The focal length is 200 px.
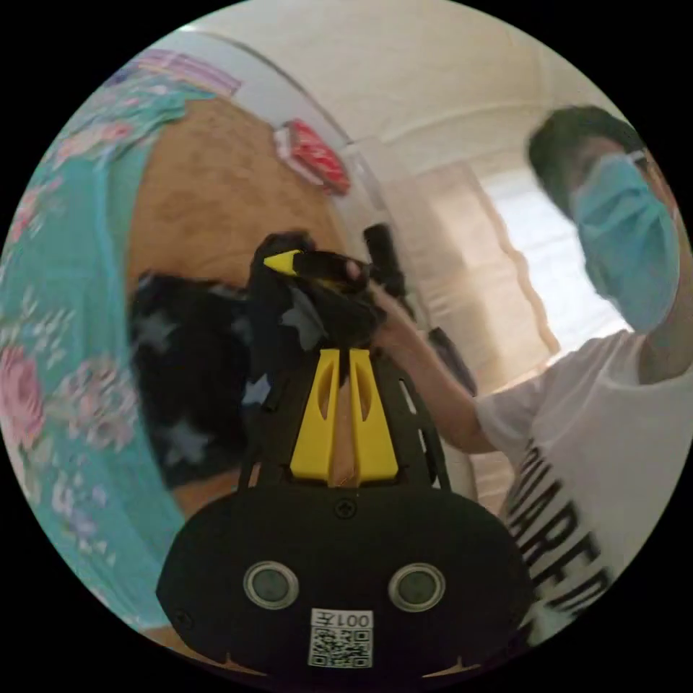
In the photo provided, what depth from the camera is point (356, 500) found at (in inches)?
1.93

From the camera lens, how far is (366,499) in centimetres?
4.9
